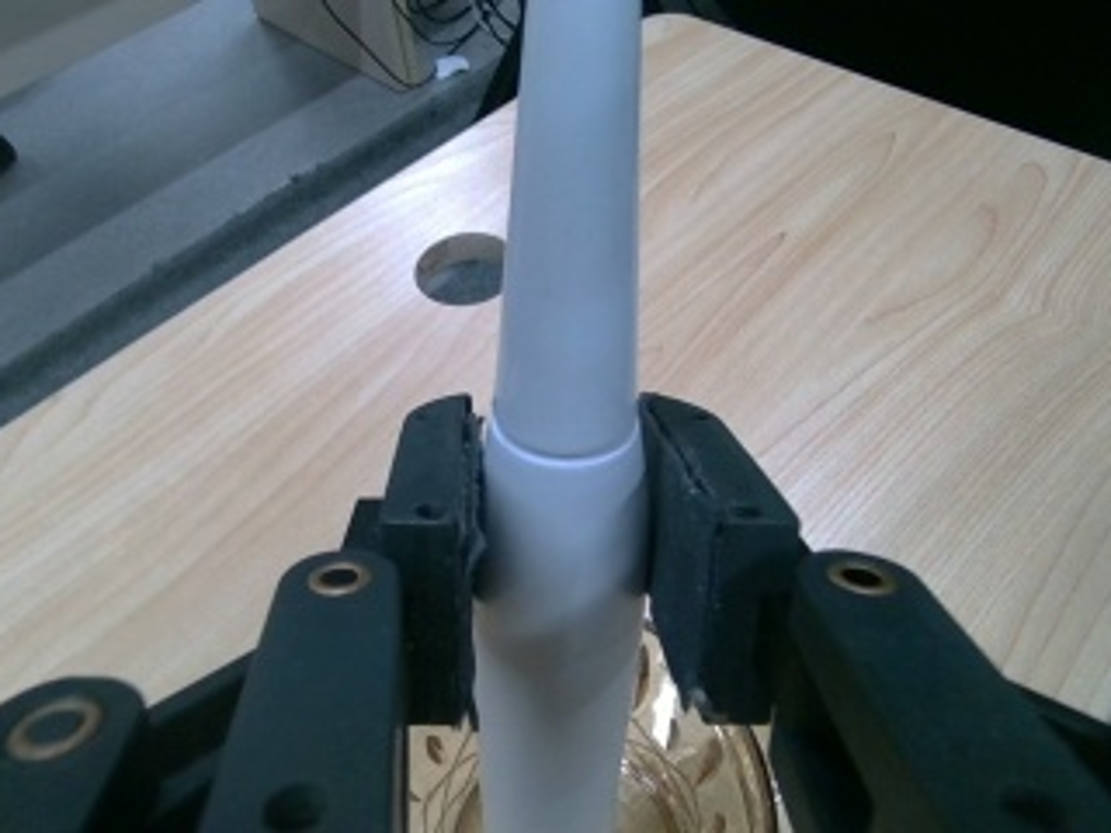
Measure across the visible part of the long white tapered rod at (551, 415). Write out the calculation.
Actual span ≈ 1.6 cm
Edge pixels: (495, 413), (633, 419)
Apparent span = √((633 − 495)² + (419 − 413)²) = 138 px
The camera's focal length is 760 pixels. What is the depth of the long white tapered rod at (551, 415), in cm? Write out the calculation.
Distance from the camera = focal length × actual span ÷ apparent span = 760 × 1.6 ÷ 138 = 8.8 cm
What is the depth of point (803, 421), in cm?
28.8
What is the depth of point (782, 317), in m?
0.32
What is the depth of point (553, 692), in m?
0.10
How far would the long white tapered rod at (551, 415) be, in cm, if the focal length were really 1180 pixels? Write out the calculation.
Distance from the camera = focal length × actual span ÷ apparent span = 1180 × 1.6 ÷ 138 = 13.7 cm
